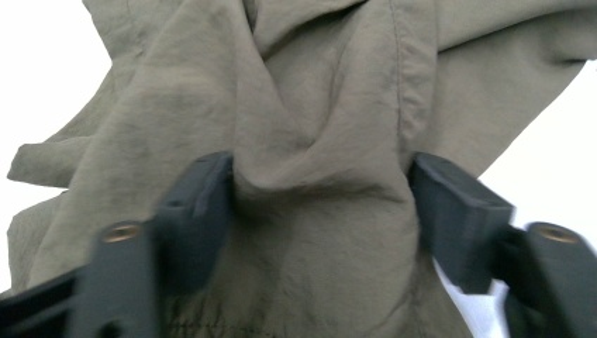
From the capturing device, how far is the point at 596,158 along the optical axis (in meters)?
0.131

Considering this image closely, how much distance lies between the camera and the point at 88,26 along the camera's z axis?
0.604 ft

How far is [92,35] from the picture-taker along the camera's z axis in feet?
0.590

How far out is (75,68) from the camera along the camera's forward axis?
17.0 cm

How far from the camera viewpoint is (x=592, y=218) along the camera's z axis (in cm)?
12.2

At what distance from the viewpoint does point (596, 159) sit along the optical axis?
131 millimetres

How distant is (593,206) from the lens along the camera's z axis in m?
0.124
